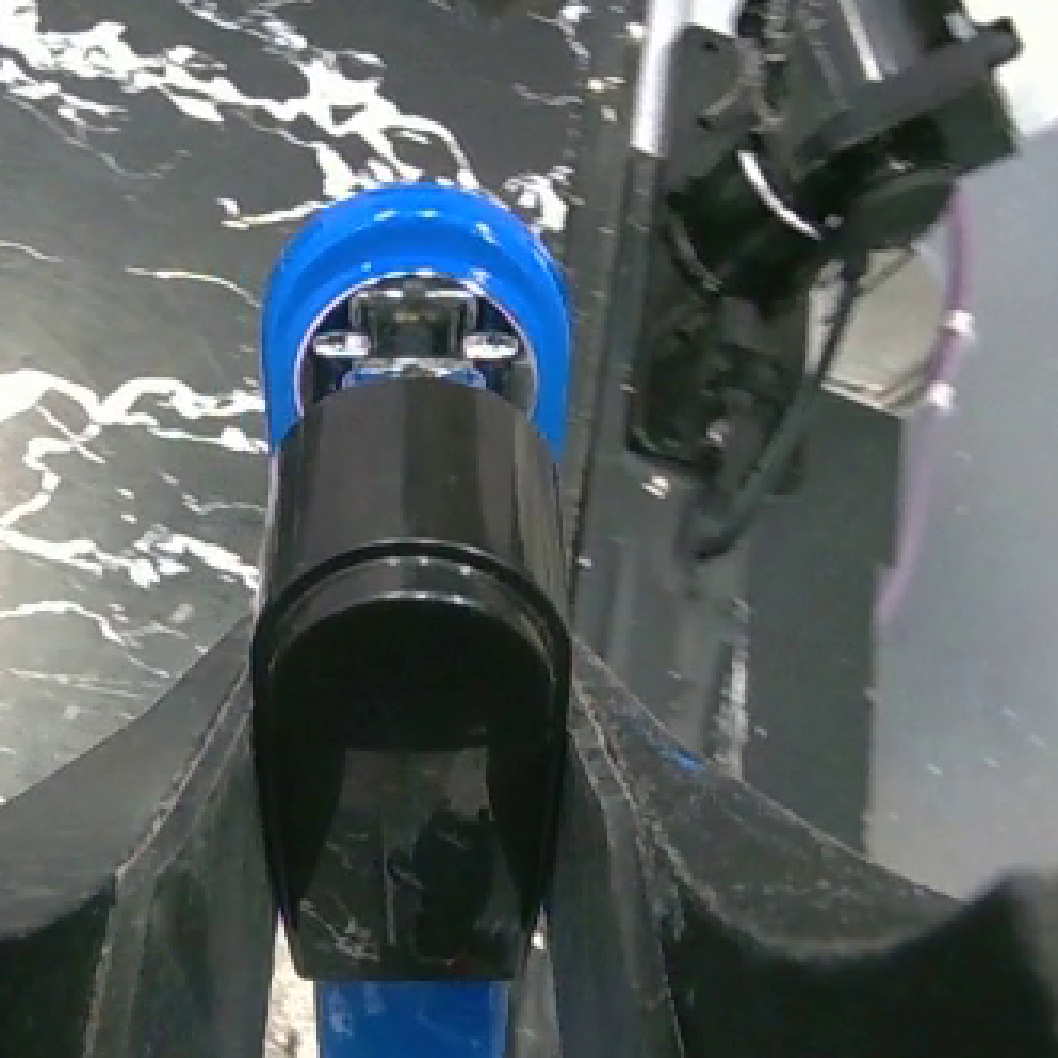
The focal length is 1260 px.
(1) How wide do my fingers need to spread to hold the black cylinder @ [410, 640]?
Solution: 1.0 in.
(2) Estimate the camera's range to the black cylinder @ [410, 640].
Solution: 4.0 in.
